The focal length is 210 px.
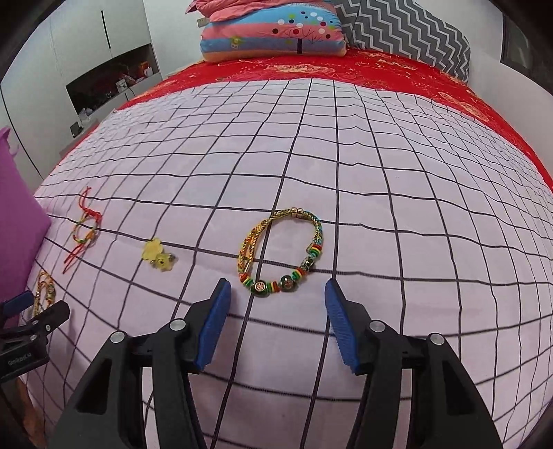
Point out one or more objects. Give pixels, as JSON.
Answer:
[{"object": "beaded bracelet", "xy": [282, 252]}]

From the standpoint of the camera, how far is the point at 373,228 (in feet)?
0.468

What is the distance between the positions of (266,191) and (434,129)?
0.307 meters

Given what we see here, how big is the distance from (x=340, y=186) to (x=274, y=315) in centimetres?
11.6

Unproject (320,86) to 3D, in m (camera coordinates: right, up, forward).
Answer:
(0.082, 0.293, 0.336)

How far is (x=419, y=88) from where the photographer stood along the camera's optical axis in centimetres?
41.8

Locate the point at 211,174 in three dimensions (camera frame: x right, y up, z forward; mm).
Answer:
(-64, 58, 189)

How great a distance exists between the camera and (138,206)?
0.173 metres

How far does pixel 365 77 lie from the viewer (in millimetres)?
424

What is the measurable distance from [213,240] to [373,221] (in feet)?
0.384

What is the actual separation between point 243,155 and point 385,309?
0.184 m

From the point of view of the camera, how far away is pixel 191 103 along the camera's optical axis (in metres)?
0.327

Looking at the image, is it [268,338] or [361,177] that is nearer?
[268,338]

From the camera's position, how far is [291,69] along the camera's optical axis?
0.476 m

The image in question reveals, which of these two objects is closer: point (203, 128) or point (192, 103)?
point (203, 128)

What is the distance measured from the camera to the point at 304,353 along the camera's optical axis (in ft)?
0.330

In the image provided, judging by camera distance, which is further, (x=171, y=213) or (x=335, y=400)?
(x=171, y=213)

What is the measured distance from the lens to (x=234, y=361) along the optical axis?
0.328 feet
